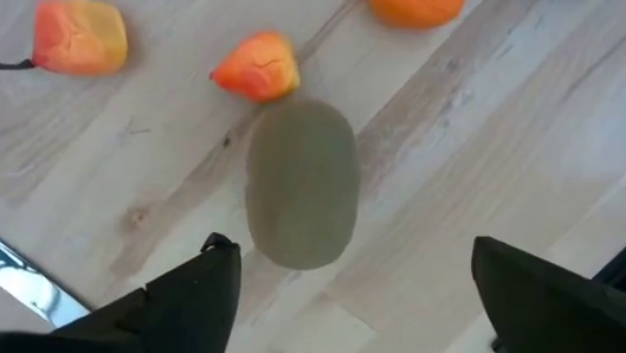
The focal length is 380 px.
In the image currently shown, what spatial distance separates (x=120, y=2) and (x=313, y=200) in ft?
0.368

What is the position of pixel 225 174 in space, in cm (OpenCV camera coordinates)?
(-4.2, -0.1, 18.3)

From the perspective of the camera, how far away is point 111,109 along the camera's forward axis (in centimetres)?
16.7

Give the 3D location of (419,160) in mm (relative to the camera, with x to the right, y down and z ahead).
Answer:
(55, -8, 198)

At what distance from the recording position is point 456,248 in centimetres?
21.6

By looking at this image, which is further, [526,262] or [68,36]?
[68,36]

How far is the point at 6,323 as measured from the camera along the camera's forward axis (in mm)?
185

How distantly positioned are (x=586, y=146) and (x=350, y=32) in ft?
0.490

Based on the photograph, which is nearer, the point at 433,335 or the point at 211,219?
the point at 211,219

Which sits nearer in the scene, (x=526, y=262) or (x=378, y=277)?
(x=526, y=262)

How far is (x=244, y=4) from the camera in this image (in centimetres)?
16.4

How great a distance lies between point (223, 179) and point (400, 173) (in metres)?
0.089

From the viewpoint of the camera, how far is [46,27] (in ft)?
0.447

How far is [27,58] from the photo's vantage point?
0.157m

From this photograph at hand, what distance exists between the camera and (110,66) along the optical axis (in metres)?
0.148

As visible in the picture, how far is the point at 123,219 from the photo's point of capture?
182mm

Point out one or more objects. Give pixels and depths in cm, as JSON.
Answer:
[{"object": "brownish-green oval fruit", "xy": [302, 183], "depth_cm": 14.7}]

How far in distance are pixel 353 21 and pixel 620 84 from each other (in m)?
0.153
